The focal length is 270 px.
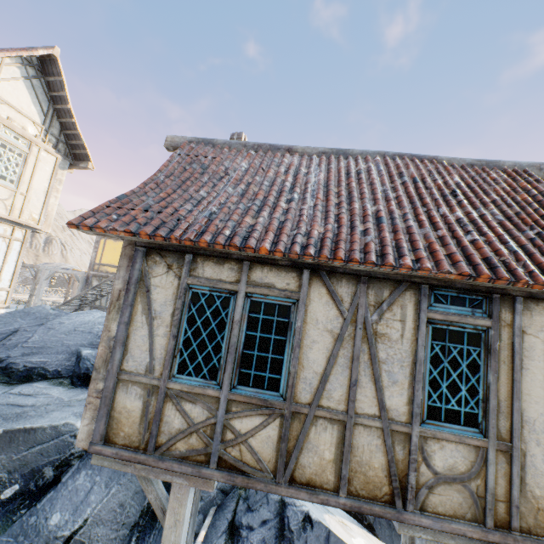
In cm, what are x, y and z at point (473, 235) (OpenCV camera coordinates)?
(283, -51, 384)

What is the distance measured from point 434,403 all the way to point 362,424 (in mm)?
947

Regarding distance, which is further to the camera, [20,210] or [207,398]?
[20,210]

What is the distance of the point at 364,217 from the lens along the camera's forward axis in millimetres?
4230

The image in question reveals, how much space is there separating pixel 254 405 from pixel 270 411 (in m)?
0.23

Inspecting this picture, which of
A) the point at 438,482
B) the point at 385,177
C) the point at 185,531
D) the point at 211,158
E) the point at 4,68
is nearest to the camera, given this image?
the point at 438,482

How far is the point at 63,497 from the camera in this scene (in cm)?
423

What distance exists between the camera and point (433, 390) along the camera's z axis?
3447 mm

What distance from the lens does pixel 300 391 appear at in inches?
141

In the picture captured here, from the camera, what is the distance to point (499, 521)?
3.17m

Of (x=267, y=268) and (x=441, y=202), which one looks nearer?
(x=267, y=268)

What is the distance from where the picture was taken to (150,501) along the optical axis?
372cm

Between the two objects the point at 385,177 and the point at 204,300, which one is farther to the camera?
the point at 385,177

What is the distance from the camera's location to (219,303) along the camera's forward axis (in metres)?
3.86

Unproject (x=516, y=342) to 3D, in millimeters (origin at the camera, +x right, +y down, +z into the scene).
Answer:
(3073, 882, 3420)

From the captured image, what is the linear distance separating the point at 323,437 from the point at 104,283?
15.4 metres

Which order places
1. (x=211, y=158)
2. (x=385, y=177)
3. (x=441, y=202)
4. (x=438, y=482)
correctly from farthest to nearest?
(x=211, y=158), (x=385, y=177), (x=441, y=202), (x=438, y=482)

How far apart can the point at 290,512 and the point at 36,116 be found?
1426 cm

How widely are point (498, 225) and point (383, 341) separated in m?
2.61

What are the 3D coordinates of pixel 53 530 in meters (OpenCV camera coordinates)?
(-3.20, 3.79, 3.99)

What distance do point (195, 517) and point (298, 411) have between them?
8.22ft

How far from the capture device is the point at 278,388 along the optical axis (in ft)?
11.8

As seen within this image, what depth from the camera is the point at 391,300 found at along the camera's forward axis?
3.64 metres
